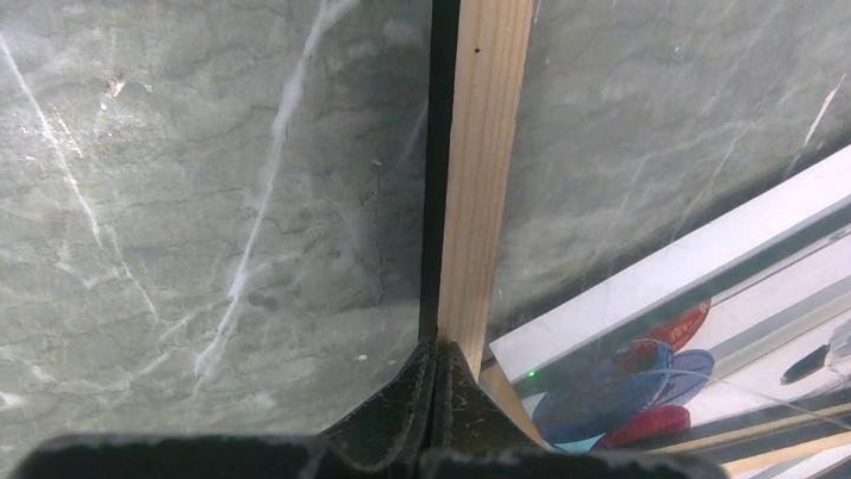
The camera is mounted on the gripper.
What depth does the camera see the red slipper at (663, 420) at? 25.7 cm
